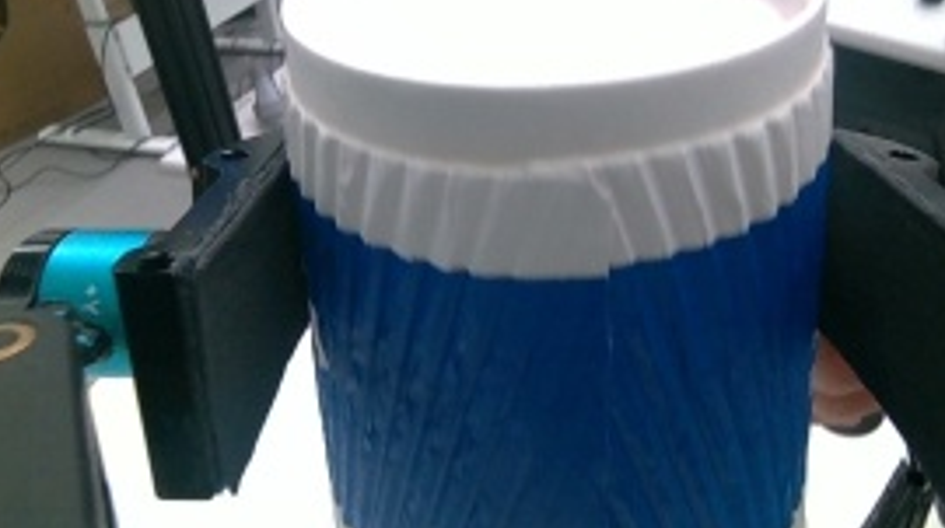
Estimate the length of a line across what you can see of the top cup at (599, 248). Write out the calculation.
Physical size: about 5.5 cm
Edge pixels: (306, 248), (820, 248)
Size in pixels = 820 - 306 = 514 px
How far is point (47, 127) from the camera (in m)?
2.328
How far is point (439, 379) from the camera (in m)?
0.074
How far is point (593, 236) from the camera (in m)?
0.067
